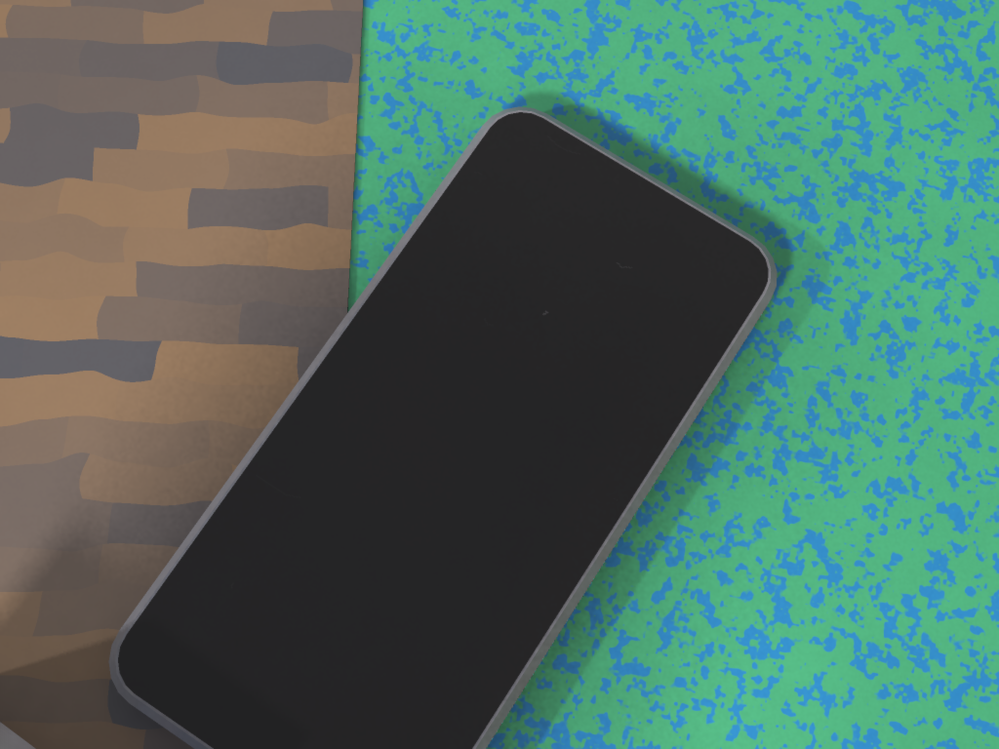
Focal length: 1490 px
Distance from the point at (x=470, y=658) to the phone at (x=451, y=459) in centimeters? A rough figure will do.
4

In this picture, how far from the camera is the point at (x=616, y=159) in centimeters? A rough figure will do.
30

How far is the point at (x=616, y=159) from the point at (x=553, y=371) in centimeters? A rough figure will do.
5

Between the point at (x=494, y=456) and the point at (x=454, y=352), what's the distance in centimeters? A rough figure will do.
2

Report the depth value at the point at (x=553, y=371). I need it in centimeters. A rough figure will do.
29

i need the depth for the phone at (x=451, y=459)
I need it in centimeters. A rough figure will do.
28

